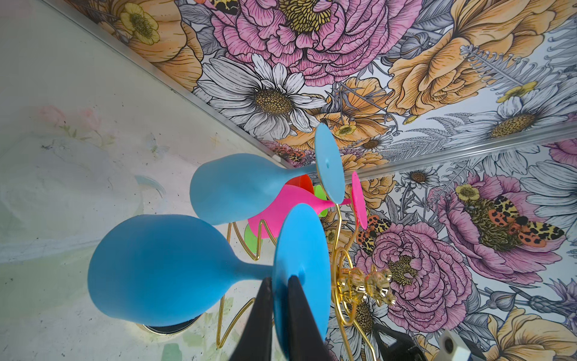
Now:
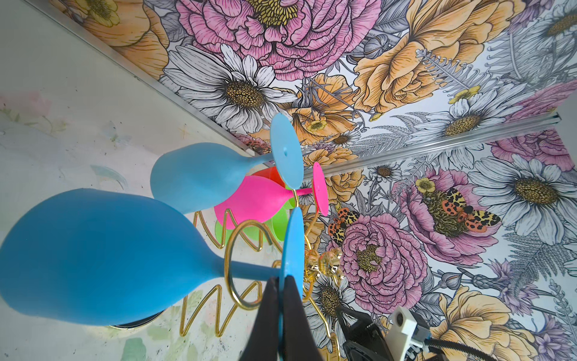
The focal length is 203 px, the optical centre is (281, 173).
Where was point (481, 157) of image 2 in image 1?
[536, 161]
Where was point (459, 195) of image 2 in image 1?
[510, 204]
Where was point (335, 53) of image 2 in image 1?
[369, 56]
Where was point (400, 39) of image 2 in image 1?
[443, 36]
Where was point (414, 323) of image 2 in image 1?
[467, 352]
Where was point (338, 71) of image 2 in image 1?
[371, 74]
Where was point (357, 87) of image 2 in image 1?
[391, 89]
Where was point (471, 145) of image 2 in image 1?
[523, 148]
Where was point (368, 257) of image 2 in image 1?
[402, 269]
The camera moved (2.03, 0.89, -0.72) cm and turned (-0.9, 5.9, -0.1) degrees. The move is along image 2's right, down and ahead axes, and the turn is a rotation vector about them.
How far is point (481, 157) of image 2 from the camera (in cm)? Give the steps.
In image 1: (536, 161)
Lens distortion: small
Without the rotation = (536, 161) rotated by (0.9, -5.9, 0.1) degrees = (488, 160)
Disparity in x = 488 - 481 = 7 px, too small to triangulate
Depth ≈ 72.9 cm
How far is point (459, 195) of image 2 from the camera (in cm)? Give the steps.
In image 1: (510, 204)
Lens distortion: small
Without the rotation = (510, 204) rotated by (0.9, -5.9, 0.1) degrees = (467, 198)
Disparity in x = 467 - 459 = 8 px, too small to triangulate
Depth ≈ 73.0 cm
